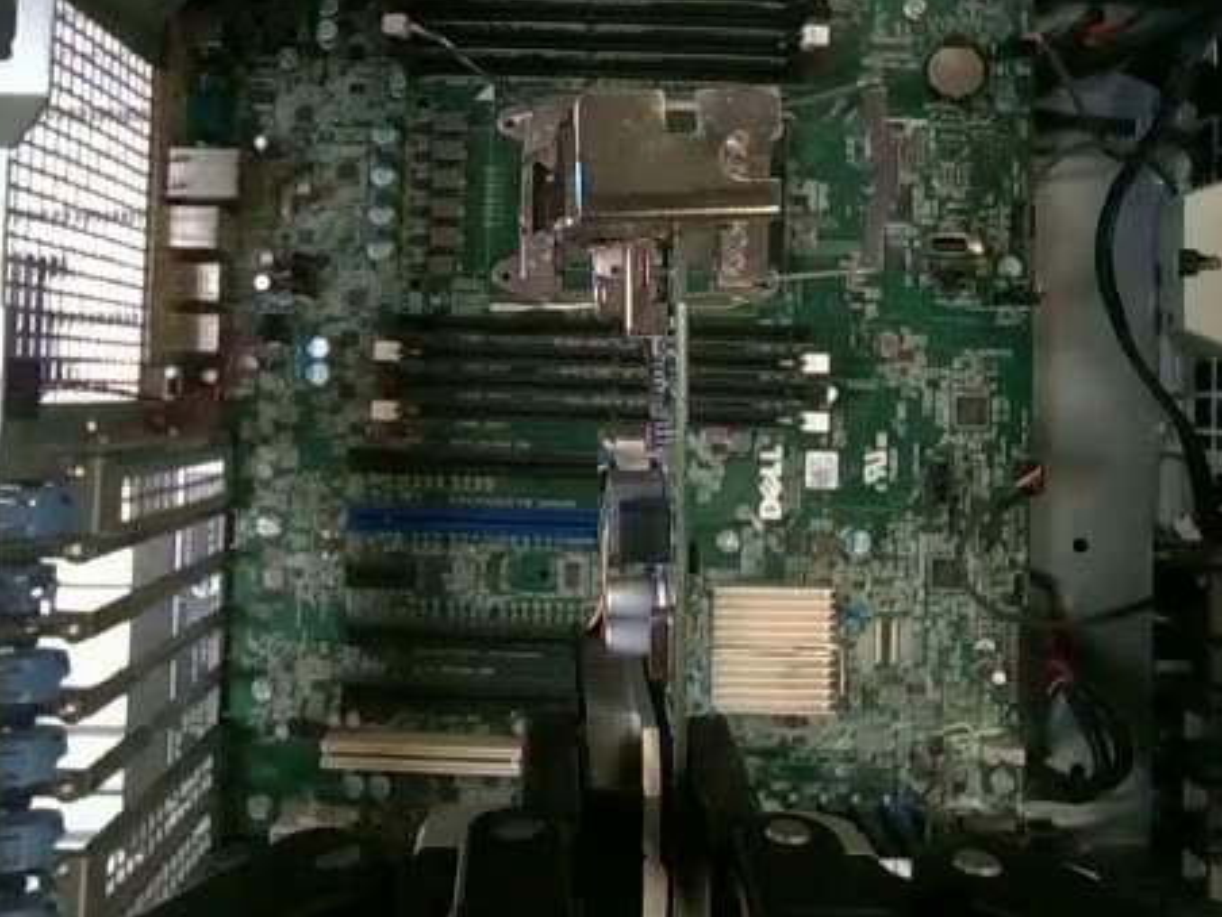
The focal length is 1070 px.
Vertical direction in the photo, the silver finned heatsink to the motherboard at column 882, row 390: up.
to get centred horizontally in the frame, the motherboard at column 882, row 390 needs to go left.
